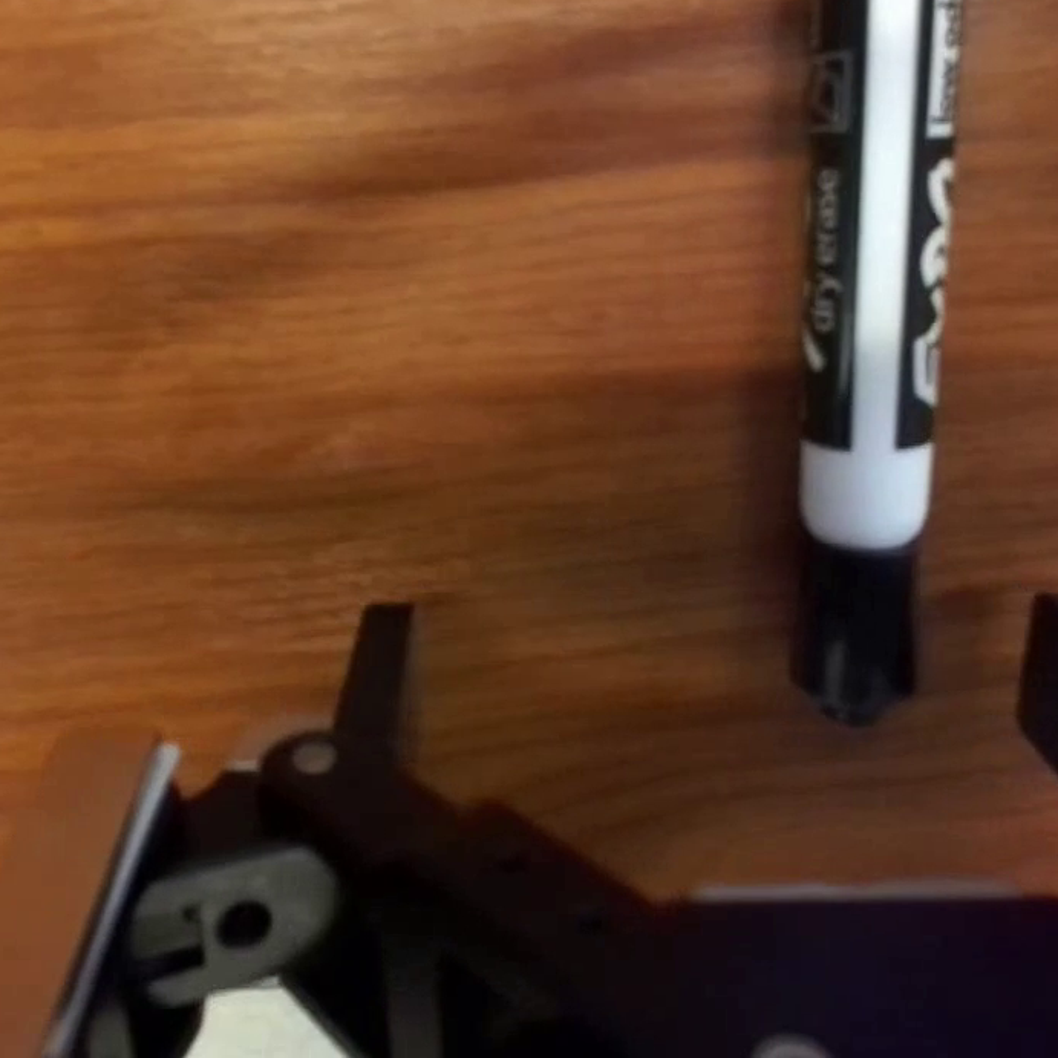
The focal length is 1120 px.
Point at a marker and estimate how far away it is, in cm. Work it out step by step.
Pixel: (875, 427)
Edge pixels: (803, 334), (939, 341)
Span in the image = sqrt((939 - 803)^2 + (341 - 334)^2) = 136 px
True span ≈ 1.7 cm
Depth = focal length * true span / span in the image = 1120 * 1.7 / 136 = 14.0 cm
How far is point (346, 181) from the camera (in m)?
0.15
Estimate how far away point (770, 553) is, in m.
0.16
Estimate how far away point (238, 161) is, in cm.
15.2
